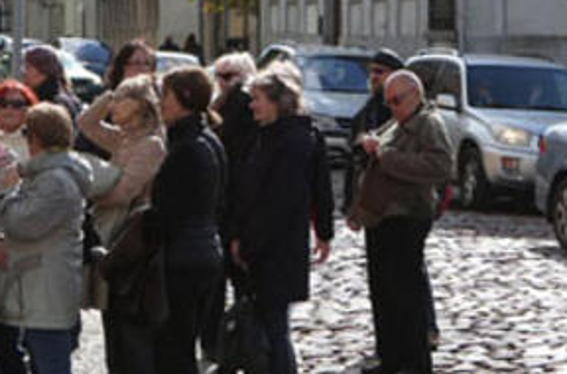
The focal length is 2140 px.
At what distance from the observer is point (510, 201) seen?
25.2 meters

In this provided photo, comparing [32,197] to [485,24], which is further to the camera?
[485,24]

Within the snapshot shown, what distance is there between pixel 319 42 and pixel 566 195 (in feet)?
106

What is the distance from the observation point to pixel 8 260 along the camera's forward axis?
873cm

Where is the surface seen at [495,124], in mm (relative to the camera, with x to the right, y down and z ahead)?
(2349, -690, 23895)

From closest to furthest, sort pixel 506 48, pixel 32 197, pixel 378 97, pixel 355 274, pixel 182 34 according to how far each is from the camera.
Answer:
1. pixel 32 197
2. pixel 378 97
3. pixel 355 274
4. pixel 506 48
5. pixel 182 34

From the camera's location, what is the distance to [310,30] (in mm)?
52933

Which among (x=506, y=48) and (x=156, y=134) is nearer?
(x=156, y=134)

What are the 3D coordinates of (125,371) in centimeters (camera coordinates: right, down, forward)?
(-73, 84, 981)

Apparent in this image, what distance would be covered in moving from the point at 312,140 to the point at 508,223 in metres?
12.5

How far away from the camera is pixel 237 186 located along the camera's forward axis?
33.3 ft

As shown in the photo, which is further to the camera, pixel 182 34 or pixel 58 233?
pixel 182 34

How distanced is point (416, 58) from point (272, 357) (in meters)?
17.3

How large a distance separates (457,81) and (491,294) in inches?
383

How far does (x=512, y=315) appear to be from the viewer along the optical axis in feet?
47.2

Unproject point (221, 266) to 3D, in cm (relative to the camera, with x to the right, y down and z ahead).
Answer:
(-26, 33, 885)

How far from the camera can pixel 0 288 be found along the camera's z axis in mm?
8747

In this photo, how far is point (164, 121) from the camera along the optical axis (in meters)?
8.98

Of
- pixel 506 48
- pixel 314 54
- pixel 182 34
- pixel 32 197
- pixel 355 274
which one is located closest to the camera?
pixel 32 197

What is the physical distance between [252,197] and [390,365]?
210 cm

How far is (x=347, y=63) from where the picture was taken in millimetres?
31749

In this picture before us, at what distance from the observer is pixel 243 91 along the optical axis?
11.5 metres

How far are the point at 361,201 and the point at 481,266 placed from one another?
6.12 meters
